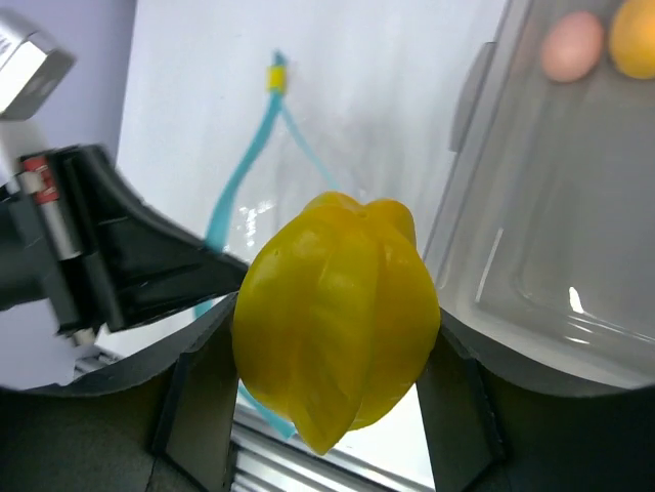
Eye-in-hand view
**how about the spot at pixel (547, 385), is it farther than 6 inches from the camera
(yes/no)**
No.

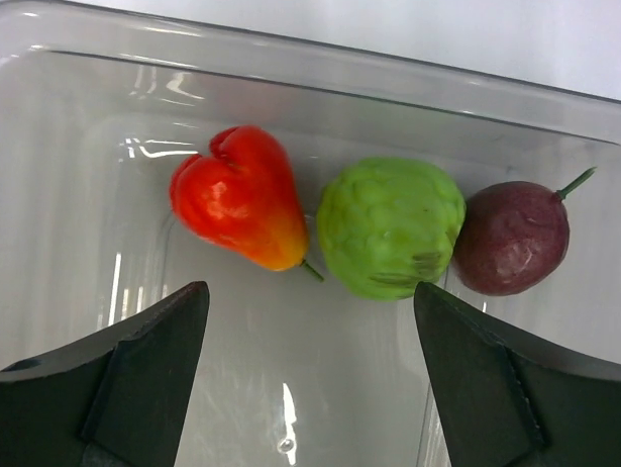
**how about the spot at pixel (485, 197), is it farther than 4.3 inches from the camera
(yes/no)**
Yes.

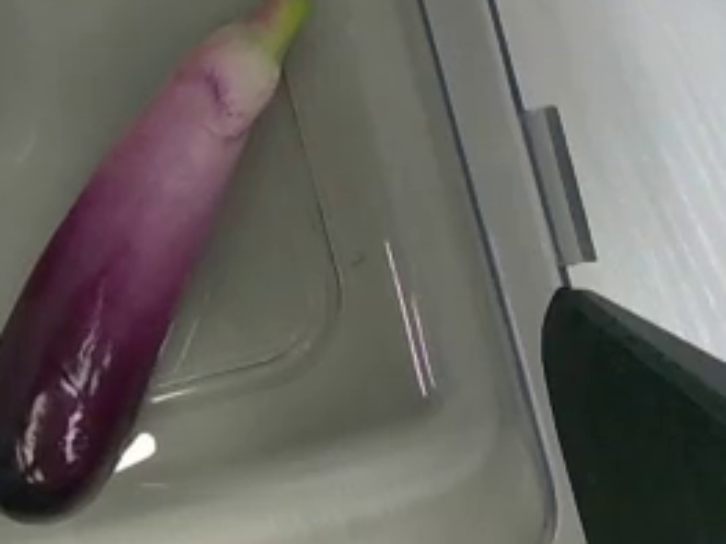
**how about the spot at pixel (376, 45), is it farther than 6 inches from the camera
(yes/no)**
Yes.

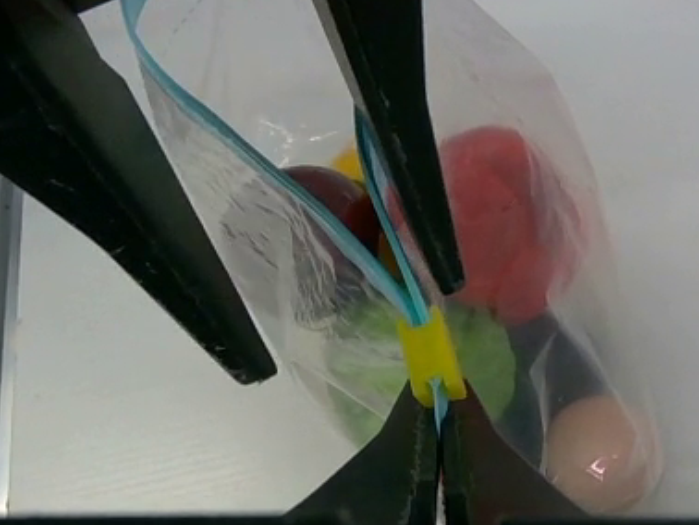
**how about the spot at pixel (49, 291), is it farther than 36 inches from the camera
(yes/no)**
No.

